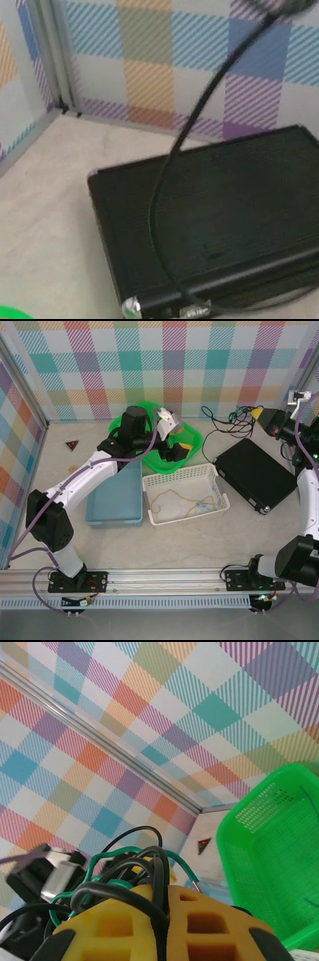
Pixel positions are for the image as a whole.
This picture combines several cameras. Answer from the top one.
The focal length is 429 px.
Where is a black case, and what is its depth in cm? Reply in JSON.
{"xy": [245, 208], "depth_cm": 46.2}
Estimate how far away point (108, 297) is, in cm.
45.8
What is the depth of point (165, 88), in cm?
71.9
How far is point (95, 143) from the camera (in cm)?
65.8
